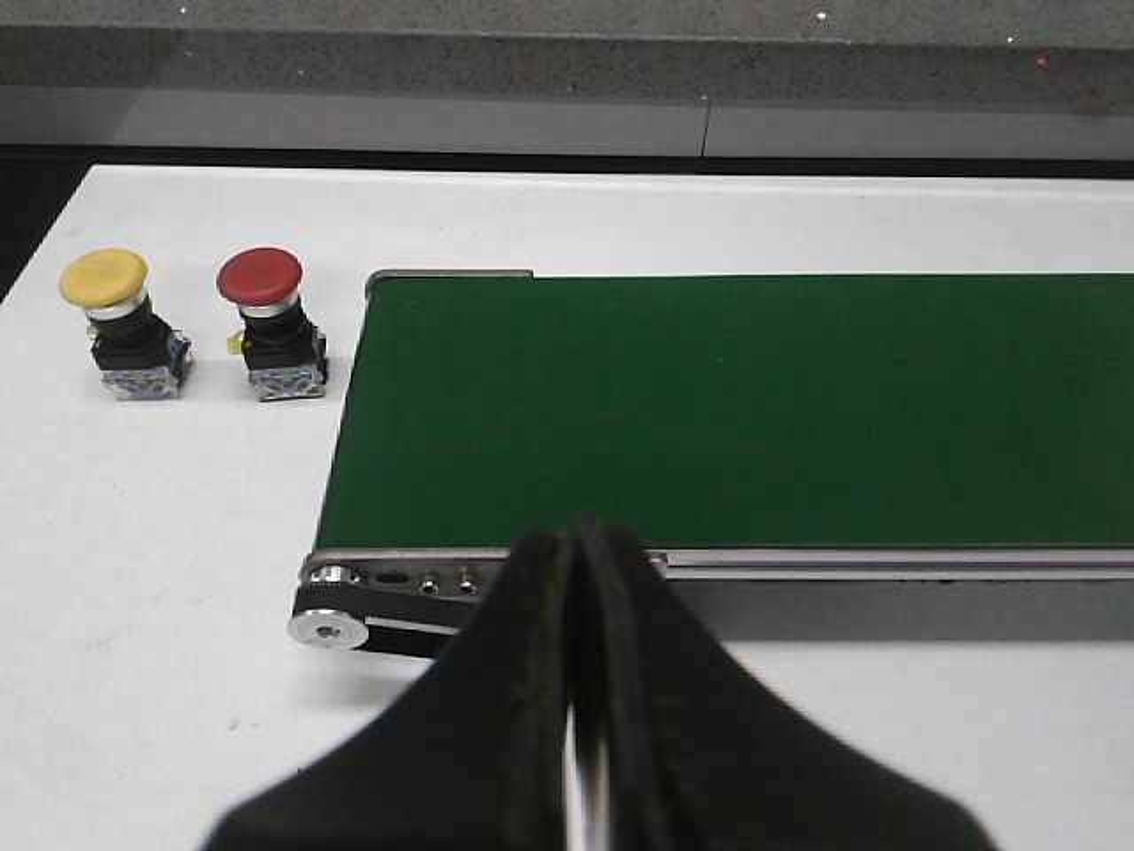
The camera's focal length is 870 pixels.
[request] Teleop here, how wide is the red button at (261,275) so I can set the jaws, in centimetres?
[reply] 3.7 centimetres wide.
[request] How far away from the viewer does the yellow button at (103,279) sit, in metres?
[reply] About 0.405 metres.
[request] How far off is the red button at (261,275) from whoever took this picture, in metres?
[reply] I'd say 0.408 metres.
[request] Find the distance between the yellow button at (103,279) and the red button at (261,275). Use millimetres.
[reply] Roughly 71 millimetres.
